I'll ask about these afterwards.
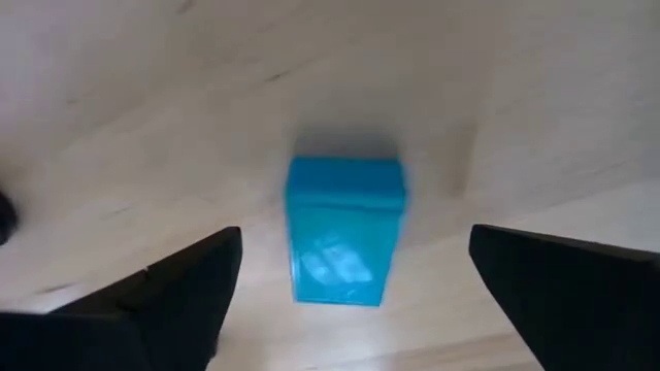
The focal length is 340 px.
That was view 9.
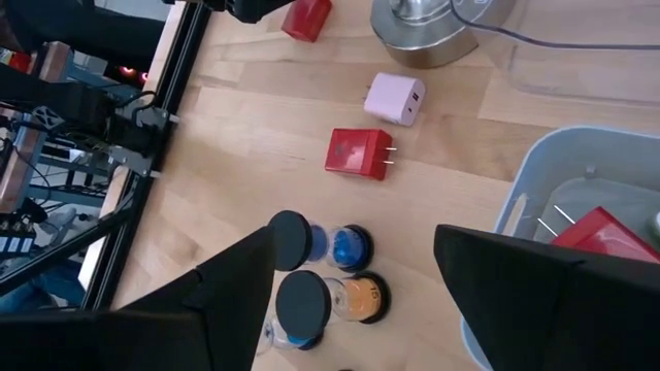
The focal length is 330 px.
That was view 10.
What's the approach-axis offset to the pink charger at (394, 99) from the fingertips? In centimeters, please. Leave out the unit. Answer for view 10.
21.9
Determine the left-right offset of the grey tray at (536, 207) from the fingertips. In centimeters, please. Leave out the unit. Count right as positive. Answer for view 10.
13.4
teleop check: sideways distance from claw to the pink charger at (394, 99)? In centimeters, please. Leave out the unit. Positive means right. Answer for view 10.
4.9
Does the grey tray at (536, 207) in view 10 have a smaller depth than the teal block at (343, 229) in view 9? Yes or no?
no
